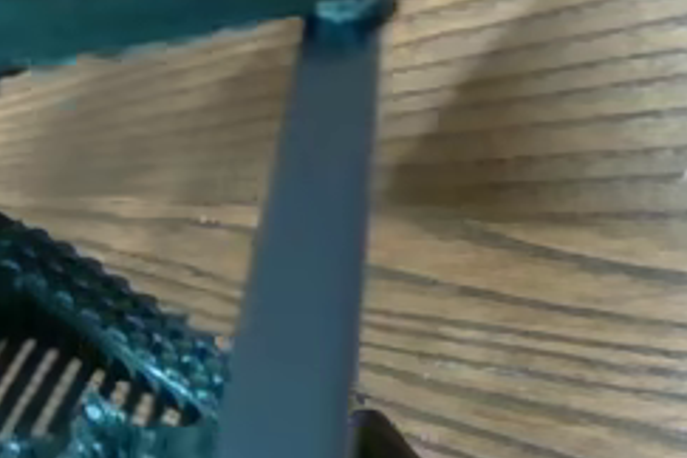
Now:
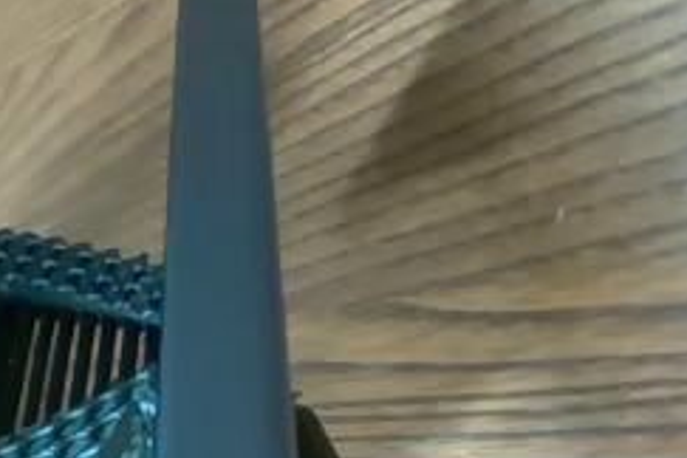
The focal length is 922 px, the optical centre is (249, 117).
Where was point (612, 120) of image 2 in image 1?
out of view
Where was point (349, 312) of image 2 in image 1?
[423, 224]
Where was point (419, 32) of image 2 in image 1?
out of view
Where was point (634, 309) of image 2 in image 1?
out of view
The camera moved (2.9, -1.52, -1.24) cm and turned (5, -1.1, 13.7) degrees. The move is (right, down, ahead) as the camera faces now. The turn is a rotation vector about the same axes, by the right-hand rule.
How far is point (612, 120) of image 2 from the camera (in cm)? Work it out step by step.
In image 1: out of view, so can't triangulate
Depth by eye ≈ 19.6 cm
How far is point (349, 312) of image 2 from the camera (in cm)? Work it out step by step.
In image 1: (423, 224)
Lens distortion: small
Without the rotation = (423, 224) rotated by (-5, 1.1, -13.7) degrees = (474, 259)
Shift in x = 474 - 349 = 125 px
Pixels from centre = 474 - 249 = 225 px
Depth = (focal length × move right - pixels from centre × move ahead) / shift = (922 × 2.9 - 225 × (-1.24)) / 125 = (2673.8 - (-279)) / 125 = 2952.8 / 125 = 23.6 cm
